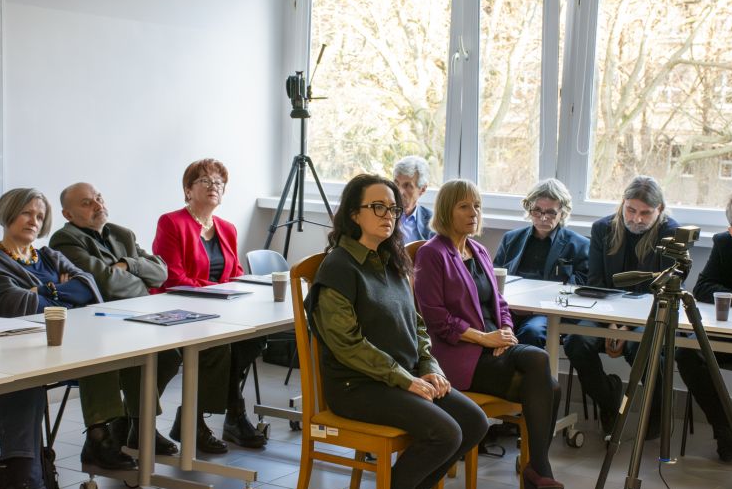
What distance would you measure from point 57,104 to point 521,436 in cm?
283

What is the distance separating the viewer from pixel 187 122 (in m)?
5.79

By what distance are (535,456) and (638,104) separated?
259cm

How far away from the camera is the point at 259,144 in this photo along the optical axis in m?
6.44

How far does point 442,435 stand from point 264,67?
390 centimetres

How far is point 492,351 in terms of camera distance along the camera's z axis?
368 centimetres

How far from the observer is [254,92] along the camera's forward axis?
633 centimetres

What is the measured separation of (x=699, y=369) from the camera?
433 centimetres

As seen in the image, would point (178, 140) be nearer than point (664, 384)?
No

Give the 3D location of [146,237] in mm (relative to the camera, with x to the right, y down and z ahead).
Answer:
(-1229, -39, 5512)

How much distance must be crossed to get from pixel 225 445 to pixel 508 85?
9.14 ft

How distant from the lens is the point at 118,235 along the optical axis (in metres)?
4.48

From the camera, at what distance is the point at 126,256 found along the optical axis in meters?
4.47

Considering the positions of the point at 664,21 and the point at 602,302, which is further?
the point at 664,21

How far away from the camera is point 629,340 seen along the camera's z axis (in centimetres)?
421

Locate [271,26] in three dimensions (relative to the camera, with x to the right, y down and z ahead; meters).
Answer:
(-0.62, -1.42, 6.42)

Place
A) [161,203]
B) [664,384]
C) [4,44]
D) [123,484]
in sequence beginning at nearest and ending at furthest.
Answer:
1. [664,384]
2. [123,484]
3. [4,44]
4. [161,203]

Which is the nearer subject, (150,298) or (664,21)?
(150,298)

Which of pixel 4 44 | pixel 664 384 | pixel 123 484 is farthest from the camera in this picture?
pixel 4 44

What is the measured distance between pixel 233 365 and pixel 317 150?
2479 millimetres

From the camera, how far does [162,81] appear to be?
558cm

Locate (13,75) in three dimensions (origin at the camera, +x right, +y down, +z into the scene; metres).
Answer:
(-1.67, -0.80, 4.69)

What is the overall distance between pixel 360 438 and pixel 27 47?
2.79 metres
